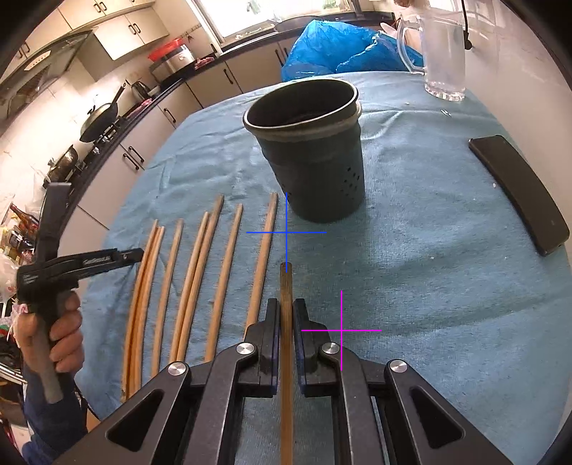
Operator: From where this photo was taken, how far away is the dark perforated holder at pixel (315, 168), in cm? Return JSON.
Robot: {"result_cm": 14.0}
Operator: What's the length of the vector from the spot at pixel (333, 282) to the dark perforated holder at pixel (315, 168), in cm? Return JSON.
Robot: {"result_cm": 8.3}
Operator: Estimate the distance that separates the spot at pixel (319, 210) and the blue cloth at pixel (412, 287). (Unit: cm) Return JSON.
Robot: {"result_cm": 9.5}
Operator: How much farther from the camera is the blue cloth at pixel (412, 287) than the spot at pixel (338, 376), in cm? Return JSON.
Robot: {"result_cm": 7.6}
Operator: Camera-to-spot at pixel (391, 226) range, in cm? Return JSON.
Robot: {"result_cm": 16.8}
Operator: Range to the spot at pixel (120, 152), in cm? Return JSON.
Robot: {"result_cm": 83.6}
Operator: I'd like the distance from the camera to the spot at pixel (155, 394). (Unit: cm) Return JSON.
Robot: {"result_cm": 4.6}
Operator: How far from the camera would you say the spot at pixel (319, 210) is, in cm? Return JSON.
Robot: {"result_cm": 17.8}
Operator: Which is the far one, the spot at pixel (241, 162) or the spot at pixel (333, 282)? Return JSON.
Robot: {"result": "spot at pixel (241, 162)"}
